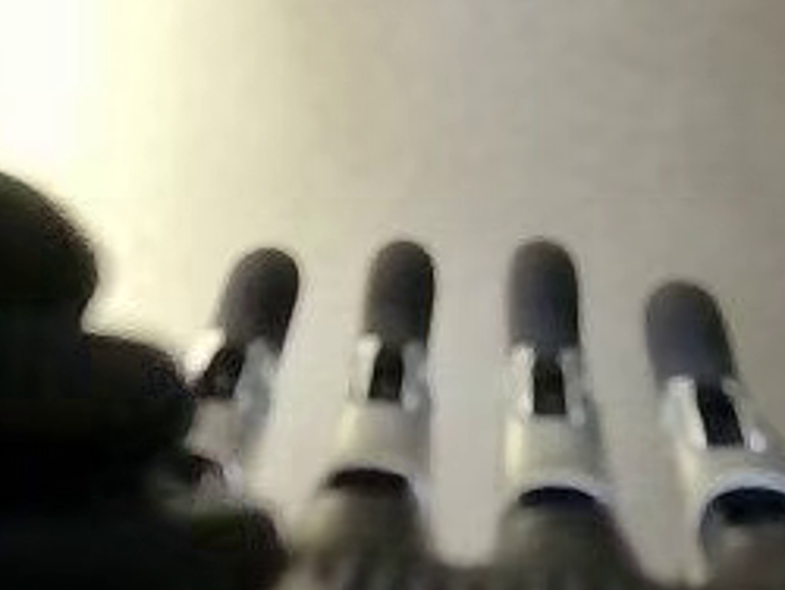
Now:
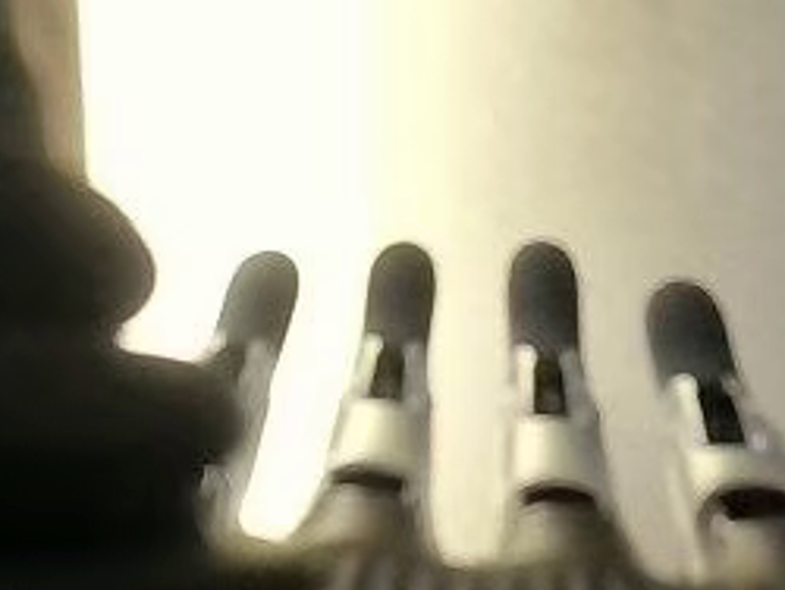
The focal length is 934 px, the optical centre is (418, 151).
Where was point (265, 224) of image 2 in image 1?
out of view
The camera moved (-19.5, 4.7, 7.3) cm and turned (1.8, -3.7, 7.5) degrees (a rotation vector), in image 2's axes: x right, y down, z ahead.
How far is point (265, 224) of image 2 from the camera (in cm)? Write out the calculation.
Match in image 1: out of view, so can't triangulate
Estimated depth ~ 68.5 cm
